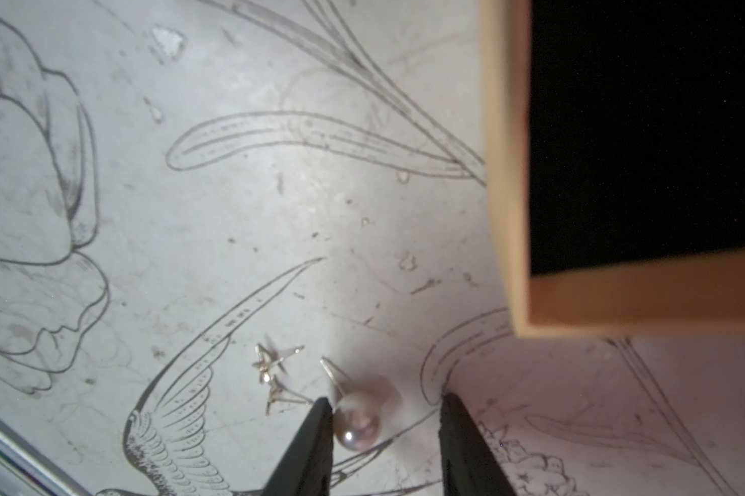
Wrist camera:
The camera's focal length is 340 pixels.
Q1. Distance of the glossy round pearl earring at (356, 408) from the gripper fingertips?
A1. roughly 0.9 cm

